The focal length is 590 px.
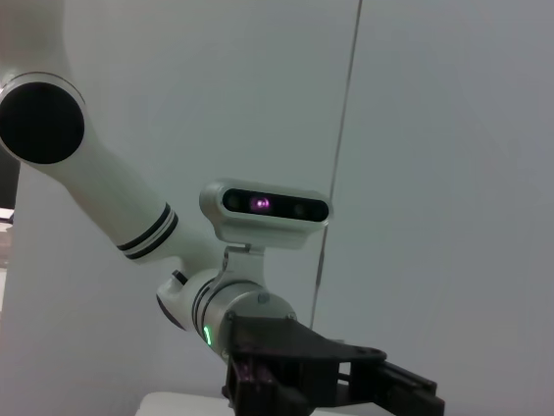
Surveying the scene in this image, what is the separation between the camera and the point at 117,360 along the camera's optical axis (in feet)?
2.361

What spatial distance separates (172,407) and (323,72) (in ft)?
1.405

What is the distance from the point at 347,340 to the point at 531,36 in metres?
0.431

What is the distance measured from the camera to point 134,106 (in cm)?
70.5

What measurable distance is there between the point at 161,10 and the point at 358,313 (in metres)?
0.434

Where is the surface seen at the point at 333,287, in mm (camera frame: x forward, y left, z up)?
(732, -70, -99)

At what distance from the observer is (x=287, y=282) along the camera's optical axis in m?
0.729

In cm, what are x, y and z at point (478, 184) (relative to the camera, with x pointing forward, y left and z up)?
(73.5, -24.8, 2.8)

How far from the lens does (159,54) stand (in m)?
0.703

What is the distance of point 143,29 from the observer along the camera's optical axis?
700 mm

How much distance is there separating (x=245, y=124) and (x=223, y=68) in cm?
7.1

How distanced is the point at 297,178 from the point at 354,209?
0.263ft

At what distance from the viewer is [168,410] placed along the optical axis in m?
0.664

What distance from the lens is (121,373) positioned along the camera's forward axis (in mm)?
721

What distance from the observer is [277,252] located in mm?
726

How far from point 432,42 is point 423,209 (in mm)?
201

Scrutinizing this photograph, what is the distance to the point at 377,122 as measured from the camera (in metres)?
0.724

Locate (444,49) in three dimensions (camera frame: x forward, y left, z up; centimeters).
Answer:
(72.1, -20.2, 19.1)
